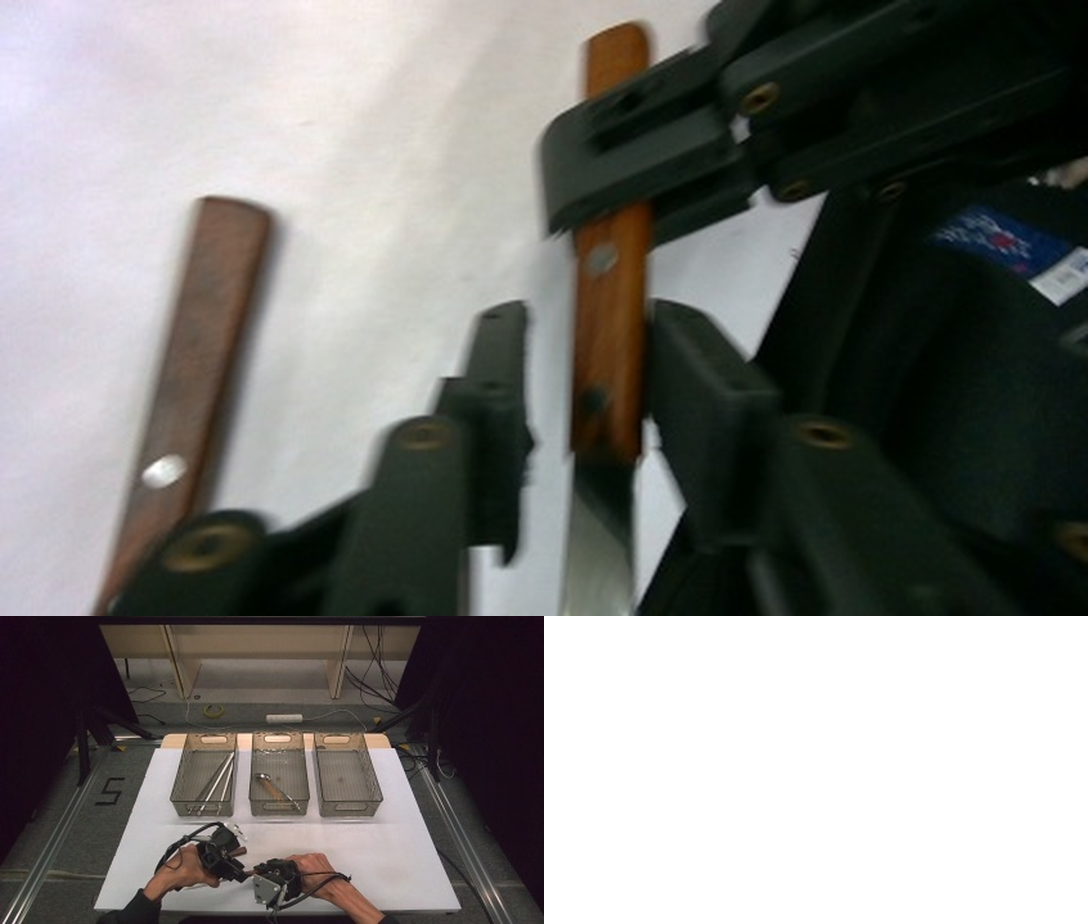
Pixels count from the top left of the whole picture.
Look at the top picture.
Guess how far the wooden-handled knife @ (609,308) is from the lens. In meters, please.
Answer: 0.101 m.
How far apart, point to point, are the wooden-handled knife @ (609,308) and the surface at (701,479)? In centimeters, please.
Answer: 3.6 cm.
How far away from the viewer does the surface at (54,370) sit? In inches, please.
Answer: 4.8 in.
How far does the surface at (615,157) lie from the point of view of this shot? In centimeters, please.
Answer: 10.8 cm.
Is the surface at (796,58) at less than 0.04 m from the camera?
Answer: No.
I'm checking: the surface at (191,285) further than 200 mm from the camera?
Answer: No.
